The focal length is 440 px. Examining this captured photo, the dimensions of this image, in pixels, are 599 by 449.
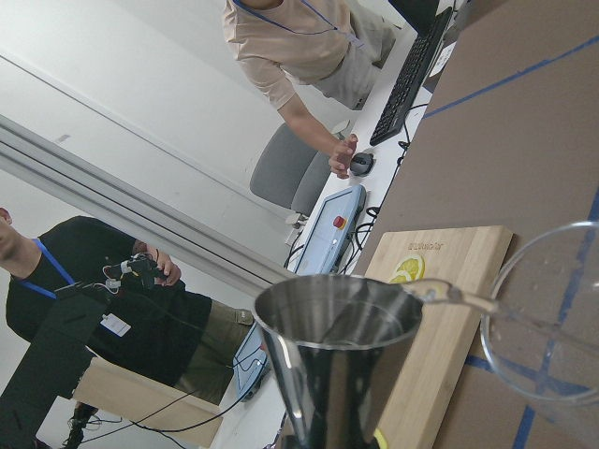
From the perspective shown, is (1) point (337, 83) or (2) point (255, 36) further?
(1) point (337, 83)

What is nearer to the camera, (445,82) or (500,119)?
(500,119)

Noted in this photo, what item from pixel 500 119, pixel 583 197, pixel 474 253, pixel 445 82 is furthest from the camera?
pixel 445 82

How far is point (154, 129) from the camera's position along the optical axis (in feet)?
8.201

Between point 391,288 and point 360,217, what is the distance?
86.1 cm

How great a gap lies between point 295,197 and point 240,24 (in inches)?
40.74

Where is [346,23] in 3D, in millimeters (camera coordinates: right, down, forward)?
(162, -704, 1507)

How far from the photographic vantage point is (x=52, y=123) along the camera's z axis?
232.1 cm

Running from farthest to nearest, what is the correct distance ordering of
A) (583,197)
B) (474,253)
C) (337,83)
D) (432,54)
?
1. (337,83)
2. (432,54)
3. (474,253)
4. (583,197)

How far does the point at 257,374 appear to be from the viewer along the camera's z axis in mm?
1097

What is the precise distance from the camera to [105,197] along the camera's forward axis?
591 mm

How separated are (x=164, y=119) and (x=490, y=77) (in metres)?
2.188

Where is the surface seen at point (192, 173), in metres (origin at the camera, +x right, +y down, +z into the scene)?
(-0.632, -0.315, 2.559)

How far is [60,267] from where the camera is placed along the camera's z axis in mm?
1525

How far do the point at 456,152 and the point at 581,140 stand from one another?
210 mm

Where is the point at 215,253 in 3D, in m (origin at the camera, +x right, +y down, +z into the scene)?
(-0.123, 0.038, 0.635)

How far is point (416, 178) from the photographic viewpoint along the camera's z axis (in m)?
0.705

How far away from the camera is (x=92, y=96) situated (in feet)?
7.856

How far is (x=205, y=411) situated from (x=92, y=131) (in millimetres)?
1789

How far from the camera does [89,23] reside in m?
2.412

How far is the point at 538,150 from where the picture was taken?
486 mm

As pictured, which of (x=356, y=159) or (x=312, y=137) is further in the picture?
(x=312, y=137)

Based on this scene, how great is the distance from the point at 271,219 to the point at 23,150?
2.159 m
